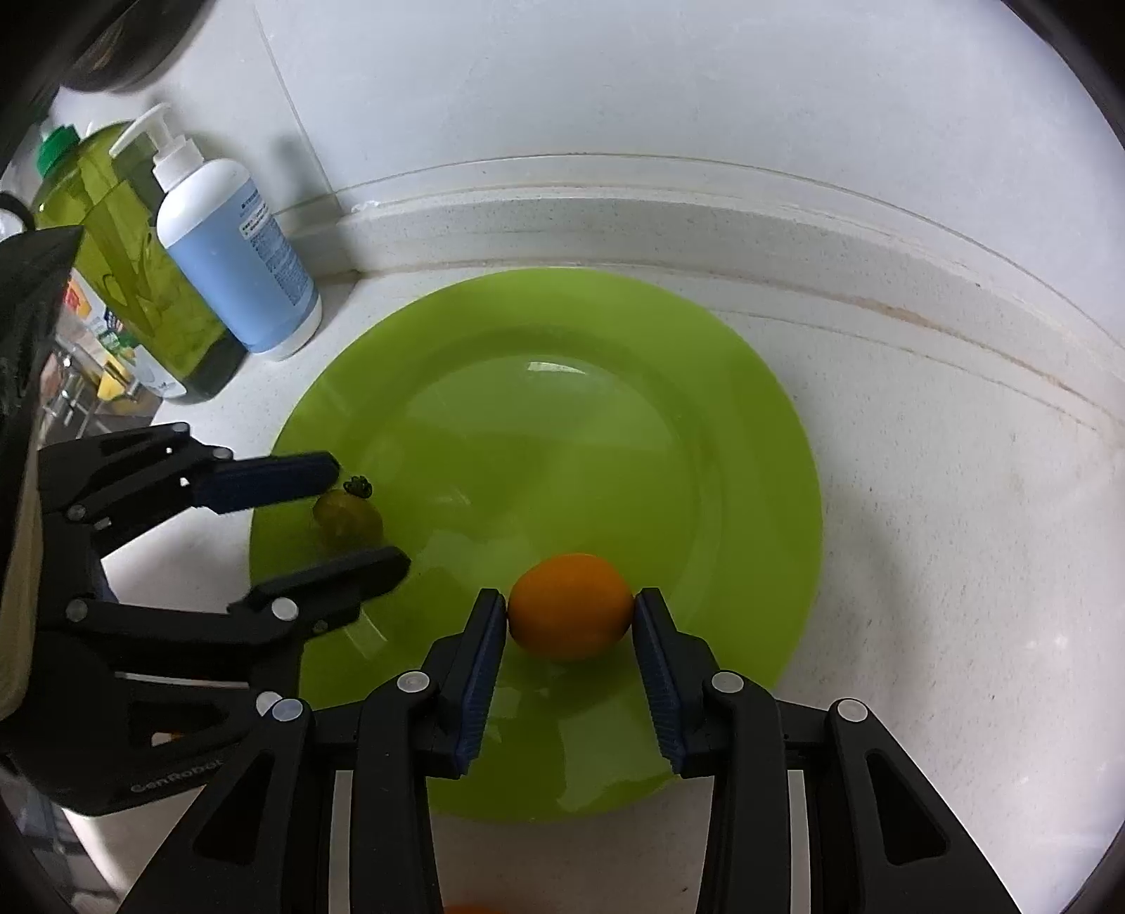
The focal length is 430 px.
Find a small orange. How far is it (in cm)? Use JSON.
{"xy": [568, 607], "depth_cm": 11.0}
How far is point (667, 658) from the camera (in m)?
0.084
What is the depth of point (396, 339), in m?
0.184
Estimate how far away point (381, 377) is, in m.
0.179
